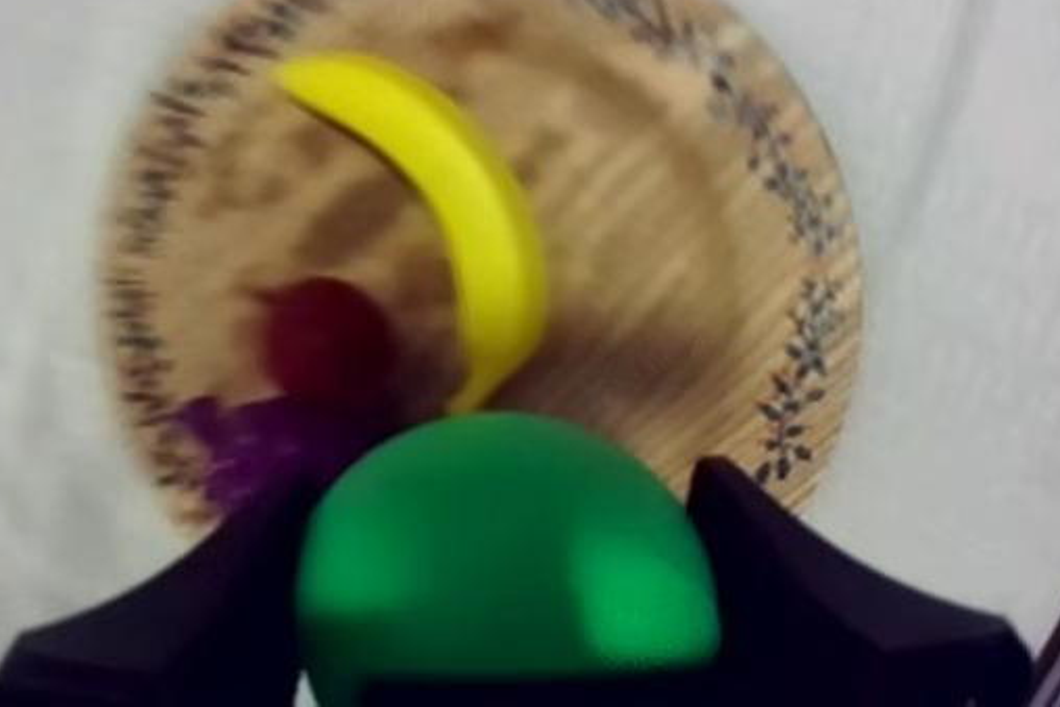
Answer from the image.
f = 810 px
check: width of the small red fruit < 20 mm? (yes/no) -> no
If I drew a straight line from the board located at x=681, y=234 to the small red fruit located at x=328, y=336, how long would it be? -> 142 mm
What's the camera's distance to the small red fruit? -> 296 mm
